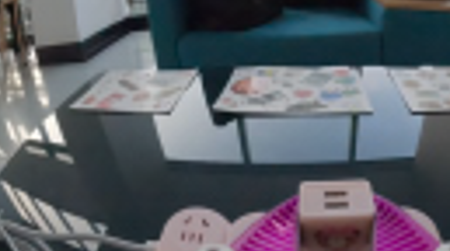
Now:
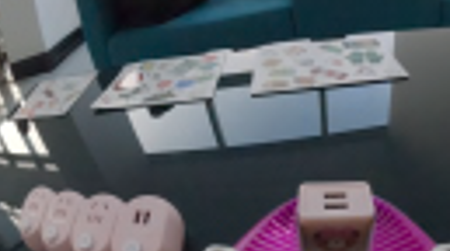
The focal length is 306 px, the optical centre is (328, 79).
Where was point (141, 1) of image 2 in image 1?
[223, 5]
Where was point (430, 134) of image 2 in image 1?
out of view
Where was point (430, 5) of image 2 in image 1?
out of view
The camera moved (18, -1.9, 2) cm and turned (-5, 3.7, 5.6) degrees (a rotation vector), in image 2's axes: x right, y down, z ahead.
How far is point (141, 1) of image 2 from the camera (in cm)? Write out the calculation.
Match in image 1: (223, 5)
Lens distortion: too large to triangulate
Depth by eye: about 76.4 cm
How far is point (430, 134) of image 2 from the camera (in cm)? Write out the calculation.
Match in image 1: out of view, so can't triangulate
Depth by eye: about 29.7 cm
